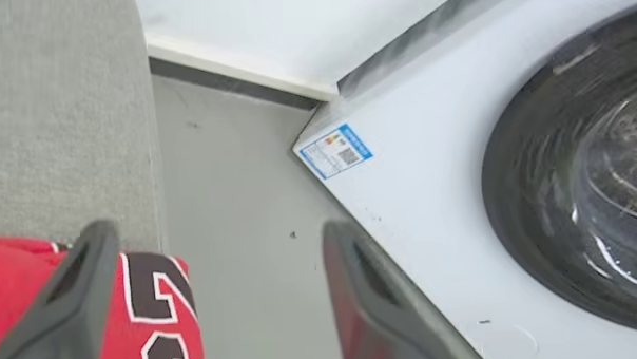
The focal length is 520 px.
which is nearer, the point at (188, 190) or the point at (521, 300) the point at (188, 190)
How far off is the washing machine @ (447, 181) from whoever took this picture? 0.813 m
